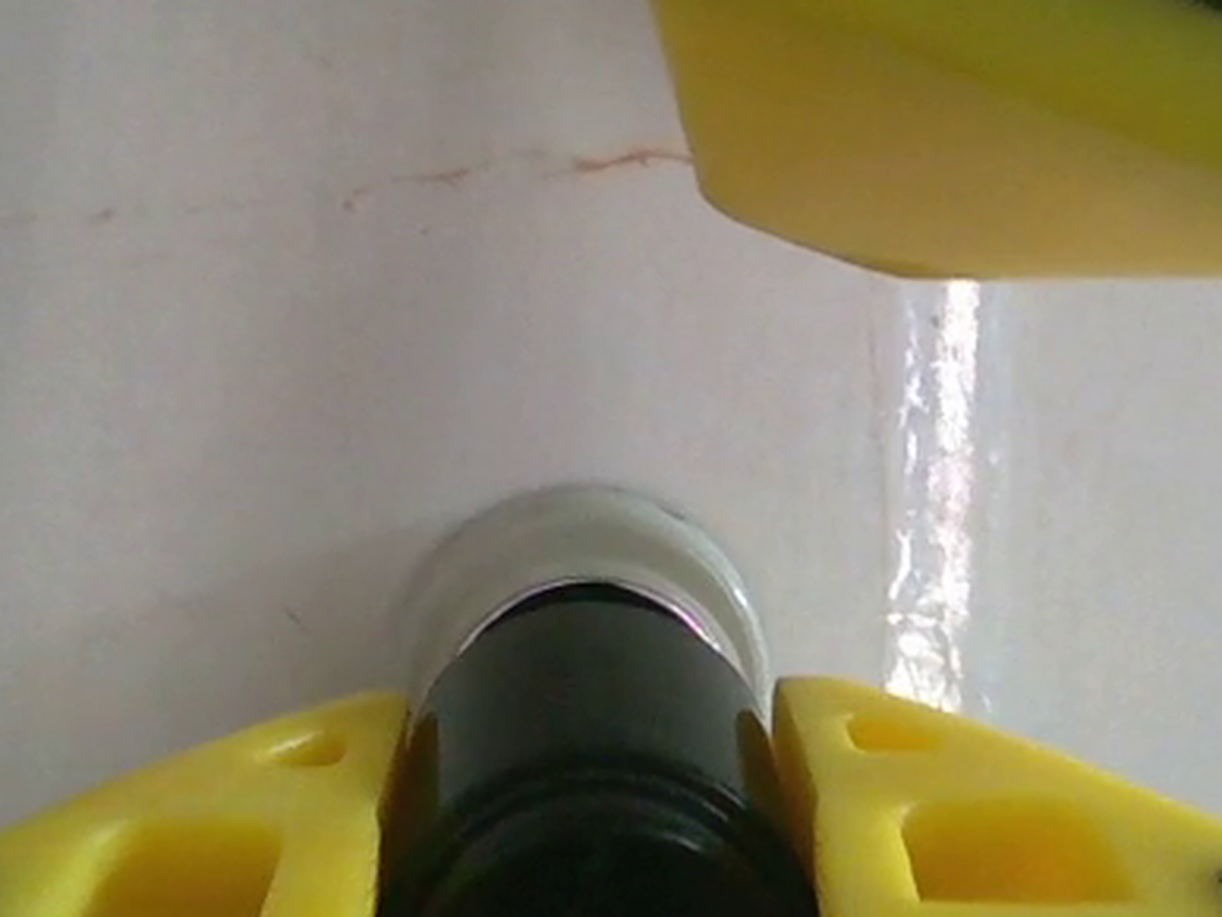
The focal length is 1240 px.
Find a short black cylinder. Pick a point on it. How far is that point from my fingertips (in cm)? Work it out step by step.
Where the fingertips would meet: pixel (598, 743), depth ≈ 9.4 cm
Short black cylinder: pixel (593, 874), depth ≈ 6.9 cm
Ahead = object depth - fingertip depth = 6.9 - 9.4 = -2.5 cm
Right of the fingertips ≈ -0.1 cm
Down from the fingertips ≈ -0.2 cm
Straight-line distance = √(ahead² + right² + down²) = √((-2.5)² + (-0.1)² + (-0.2)²) = 2.5 cm
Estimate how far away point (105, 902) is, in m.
0.07
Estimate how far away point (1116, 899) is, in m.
0.06
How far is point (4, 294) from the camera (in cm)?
12.2
